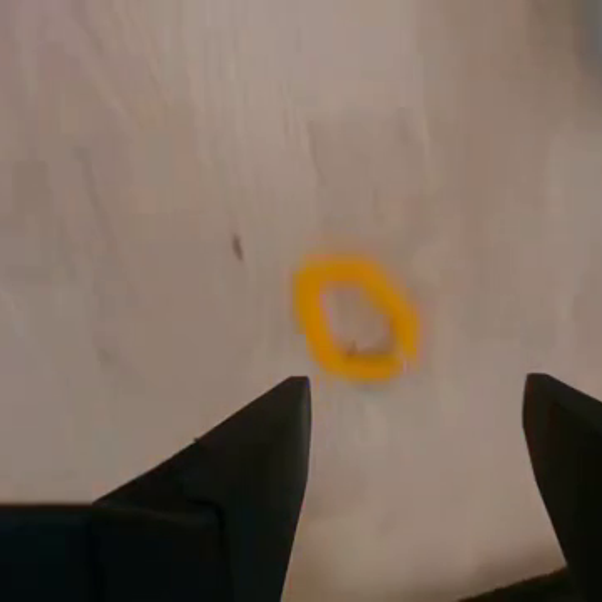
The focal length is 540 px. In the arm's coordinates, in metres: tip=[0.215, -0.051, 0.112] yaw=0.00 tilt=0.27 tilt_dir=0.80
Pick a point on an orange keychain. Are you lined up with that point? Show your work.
Orange keychain: pixel (355, 318)
Spot straight below the gripper: (336, 303)
Error right in the picture ≈ 0.008 m
Error up in the picture ≈ -0.007 m
Picture right, in the arm's axes = (cos(yaw), sin(yaw)) = (cos(0.00), sin(0.00)) = (1.000, 0.000)
Picture up, in the arm's axes = (-sin(yaw), cos(yaw)) = (0.000, 1.000)
Move = error right · picture right + error up · picture up = 0.008 · (1.000, 0.000) + (-0.007) · (0.000, 1.000) = (0.008, -0.007) m
Goal = tip + move = (0.215, -0.051) + (0.008, -0.007) = (0.223, -0.058) m
Distance to move = √(0.008² + (-0.007)²) = 0.011 m
Lined up (within 0.02 m)? 0.011 < 0.02, so yes
